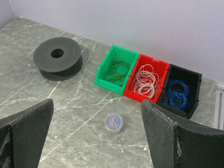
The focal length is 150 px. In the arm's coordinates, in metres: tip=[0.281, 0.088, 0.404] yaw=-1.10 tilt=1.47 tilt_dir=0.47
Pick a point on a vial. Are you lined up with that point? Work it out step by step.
Vial: at (114, 122)
Spot straight below the gripper: (103, 160)
Error right in the picture: about 0.036 m
Error up in the picture: about 0.106 m
Picture right, in the arm's axes = (cos(yaw), sin(yaw)) = (cos(-1.10), sin(-1.10)) = (0.454, -0.891)
Picture up, in the arm's axes = (-sin(yaw), cos(yaw)) = (0.891, 0.454)
Move = error right * picture right + error up * picture up = 0.036 * (0.454, -0.891) + 0.106 * (0.891, 0.454) = (0.111, 0.016) m
Target = tip + move = (0.281, 0.088) + (0.111, 0.016) = (0.392, 0.104) m
Distance to move = sqrt(0.111^2 + 0.016^2) = 0.112 m
Lined up (within 0.02 m)? 0.112 >= 0.02, so no
